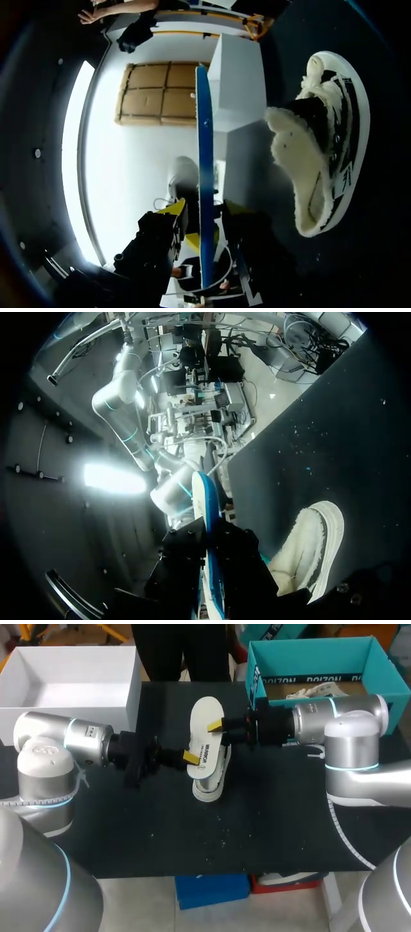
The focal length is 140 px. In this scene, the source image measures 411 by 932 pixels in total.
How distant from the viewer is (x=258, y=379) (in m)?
1.322

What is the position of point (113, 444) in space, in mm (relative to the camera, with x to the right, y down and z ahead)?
(-2583, -702, 2818)

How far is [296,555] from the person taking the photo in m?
0.155

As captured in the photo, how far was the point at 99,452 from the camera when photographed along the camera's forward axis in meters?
2.257

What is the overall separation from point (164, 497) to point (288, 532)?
1.097 ft

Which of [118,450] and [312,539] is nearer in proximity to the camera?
[312,539]

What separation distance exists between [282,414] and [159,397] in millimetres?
6716

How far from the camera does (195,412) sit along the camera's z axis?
6.852ft

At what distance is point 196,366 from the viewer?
2.256 m

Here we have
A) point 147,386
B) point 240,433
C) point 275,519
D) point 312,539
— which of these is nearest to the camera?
point 312,539

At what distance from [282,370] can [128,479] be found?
3692 millimetres

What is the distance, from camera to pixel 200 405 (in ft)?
6.657

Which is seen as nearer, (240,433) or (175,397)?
(240,433)

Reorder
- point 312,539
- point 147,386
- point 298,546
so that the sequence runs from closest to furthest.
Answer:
point 312,539 → point 298,546 → point 147,386

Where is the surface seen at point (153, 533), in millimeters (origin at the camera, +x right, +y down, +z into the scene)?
(-2491, 2660, 4934)

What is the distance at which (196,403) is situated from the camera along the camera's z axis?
226.1 centimetres

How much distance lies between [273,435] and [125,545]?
13.641 ft

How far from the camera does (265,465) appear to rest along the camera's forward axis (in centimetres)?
33.8

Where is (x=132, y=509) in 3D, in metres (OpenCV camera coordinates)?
(-2.634, 1.292, 3.823)

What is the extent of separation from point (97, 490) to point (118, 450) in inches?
56.41

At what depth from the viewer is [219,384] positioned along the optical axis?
2108 mm

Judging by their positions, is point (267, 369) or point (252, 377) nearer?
point (267, 369)

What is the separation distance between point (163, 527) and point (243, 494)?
244.83 inches
